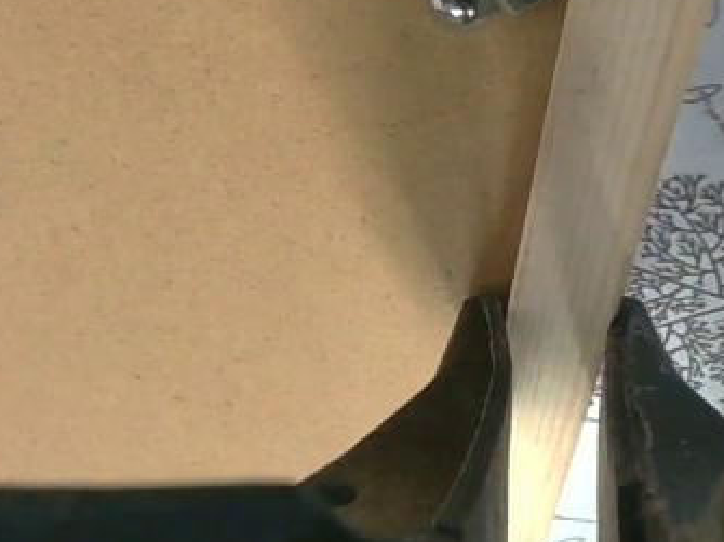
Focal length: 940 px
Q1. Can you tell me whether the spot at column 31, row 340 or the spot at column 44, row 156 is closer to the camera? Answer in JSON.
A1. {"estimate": "spot at column 44, row 156"}

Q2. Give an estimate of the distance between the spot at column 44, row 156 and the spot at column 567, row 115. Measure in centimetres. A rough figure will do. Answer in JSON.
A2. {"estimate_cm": 8}

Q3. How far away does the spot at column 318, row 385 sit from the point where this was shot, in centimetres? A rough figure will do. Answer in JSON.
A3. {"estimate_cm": 18}

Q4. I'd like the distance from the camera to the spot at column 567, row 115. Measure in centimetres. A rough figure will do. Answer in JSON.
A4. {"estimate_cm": 12}

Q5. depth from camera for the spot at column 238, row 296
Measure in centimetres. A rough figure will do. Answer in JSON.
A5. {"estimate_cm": 17}

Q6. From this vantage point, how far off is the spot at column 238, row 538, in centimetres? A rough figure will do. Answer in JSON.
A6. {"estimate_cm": 4}

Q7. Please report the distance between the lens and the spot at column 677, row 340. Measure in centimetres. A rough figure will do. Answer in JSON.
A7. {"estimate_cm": 15}

